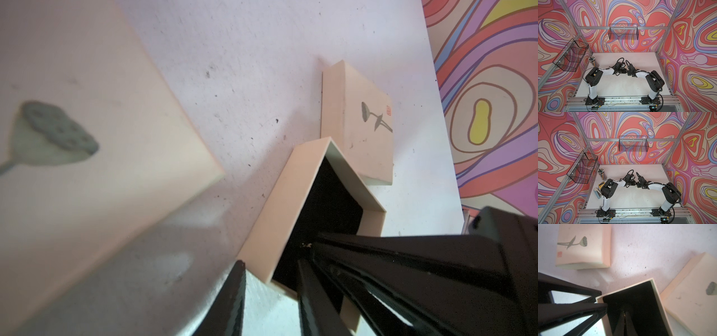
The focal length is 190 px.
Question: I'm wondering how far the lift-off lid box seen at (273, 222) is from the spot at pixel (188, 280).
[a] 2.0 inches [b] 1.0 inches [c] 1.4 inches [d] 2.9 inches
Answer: a

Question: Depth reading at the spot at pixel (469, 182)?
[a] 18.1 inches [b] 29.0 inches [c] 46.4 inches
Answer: a

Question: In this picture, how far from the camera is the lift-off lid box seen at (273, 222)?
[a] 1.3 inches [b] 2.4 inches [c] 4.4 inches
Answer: c

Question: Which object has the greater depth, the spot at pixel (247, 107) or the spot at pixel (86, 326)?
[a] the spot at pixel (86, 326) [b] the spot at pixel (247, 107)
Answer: b

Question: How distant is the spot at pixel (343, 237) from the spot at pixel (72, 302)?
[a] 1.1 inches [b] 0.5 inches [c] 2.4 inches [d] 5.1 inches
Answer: d

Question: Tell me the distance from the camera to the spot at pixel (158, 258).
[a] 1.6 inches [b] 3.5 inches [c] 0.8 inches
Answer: b

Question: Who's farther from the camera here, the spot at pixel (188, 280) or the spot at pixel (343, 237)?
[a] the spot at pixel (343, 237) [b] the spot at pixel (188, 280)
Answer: a

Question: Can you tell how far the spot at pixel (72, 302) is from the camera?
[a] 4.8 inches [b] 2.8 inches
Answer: b

